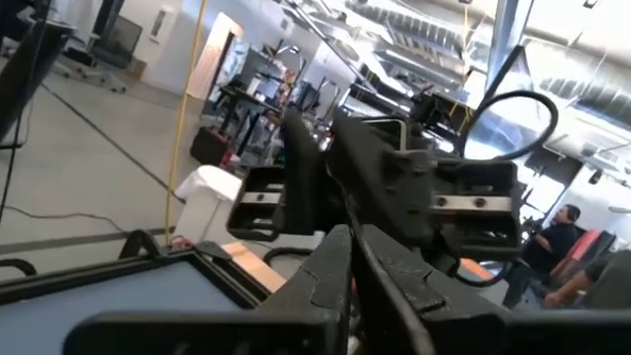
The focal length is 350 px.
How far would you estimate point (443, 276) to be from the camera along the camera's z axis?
0.070 m

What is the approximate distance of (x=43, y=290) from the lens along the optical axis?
0.425m

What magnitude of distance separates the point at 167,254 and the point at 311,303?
60.6cm

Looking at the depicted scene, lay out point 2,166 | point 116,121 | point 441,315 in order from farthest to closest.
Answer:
1. point 116,121
2. point 2,166
3. point 441,315

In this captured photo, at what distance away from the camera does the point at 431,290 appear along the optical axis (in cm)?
6.4

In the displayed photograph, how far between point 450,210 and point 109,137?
3985mm

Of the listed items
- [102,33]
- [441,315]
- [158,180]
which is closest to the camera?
[441,315]

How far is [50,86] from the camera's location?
4036 mm

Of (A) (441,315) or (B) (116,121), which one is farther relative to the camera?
(B) (116,121)

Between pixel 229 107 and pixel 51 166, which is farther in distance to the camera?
pixel 229 107

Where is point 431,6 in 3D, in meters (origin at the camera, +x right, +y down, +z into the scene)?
(1.400, -2.060, 4.150)

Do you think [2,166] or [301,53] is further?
[301,53]

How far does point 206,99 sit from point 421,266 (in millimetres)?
5745

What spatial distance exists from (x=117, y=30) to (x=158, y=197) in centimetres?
369.3

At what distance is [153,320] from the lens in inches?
1.38

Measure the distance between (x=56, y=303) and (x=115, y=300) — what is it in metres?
0.067

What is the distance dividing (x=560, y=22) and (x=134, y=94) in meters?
5.559

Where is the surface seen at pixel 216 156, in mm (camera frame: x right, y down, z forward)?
(-1098, -229, 3851)

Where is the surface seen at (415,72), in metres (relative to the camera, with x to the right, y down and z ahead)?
(1.440, -1.506, 4.955)

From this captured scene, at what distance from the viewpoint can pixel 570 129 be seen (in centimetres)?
421.7

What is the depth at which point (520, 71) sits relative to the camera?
30.45 inches

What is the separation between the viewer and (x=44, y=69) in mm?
1652

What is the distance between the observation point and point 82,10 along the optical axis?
4.765 metres
